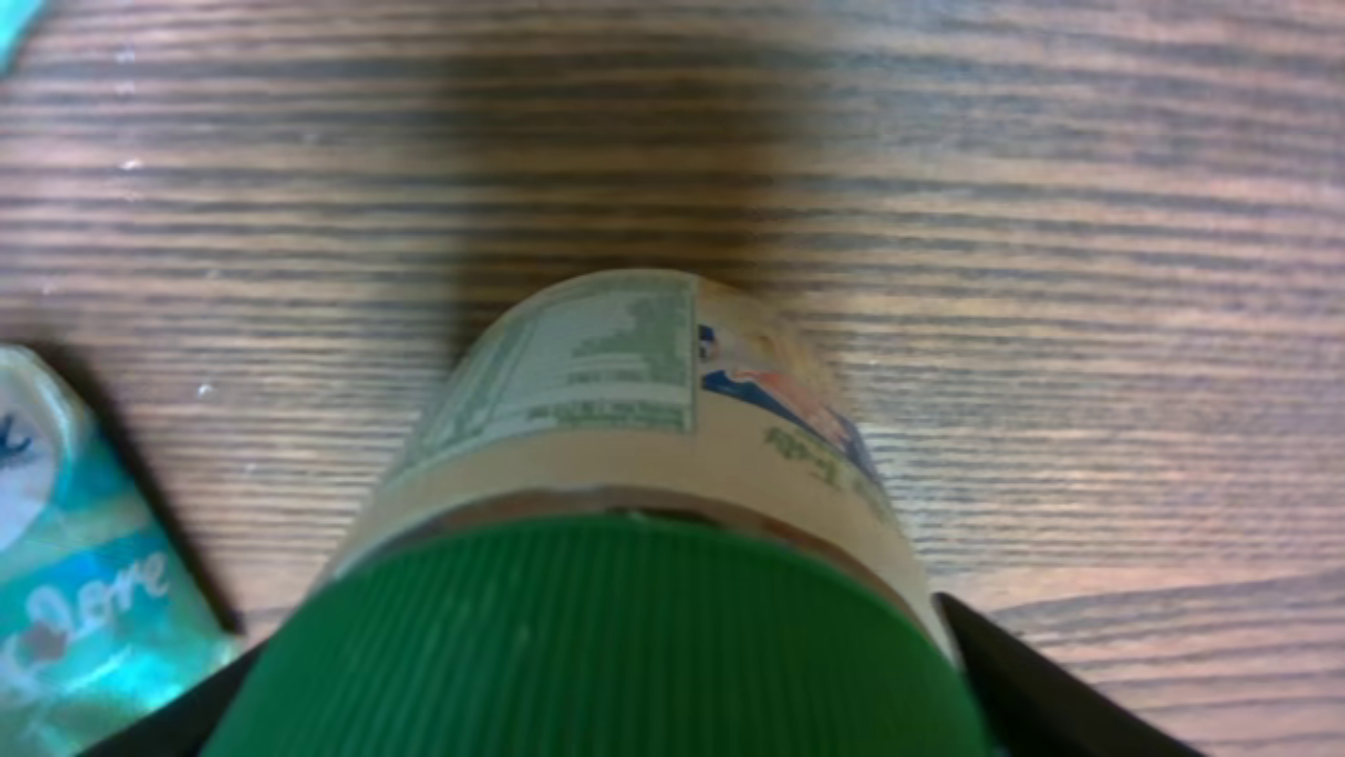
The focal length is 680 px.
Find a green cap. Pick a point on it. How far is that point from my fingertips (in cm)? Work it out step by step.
Where the fingertips would meet: at (665, 625), depth ≈ 9.5 cm
Green cap: at (585, 633), depth ≈ 5.0 cm
Ahead = object depth - fingertip depth = 5.0 - 9.5 = -4.5 cm
Right of the fingertips ≈ -0.6 cm
Down from the fingertips ≈ -1.6 cm
Total distance = sqrt(ahead^2 + right^2 + down^2) = sqrt((-4.5)^2 + (-0.6)^2 + (-1.6)^2) = 4.8 cm
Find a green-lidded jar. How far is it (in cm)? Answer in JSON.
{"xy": [623, 581], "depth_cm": 5.3}
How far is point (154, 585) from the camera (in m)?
0.121
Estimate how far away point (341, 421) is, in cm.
11.9
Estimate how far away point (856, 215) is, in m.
0.101
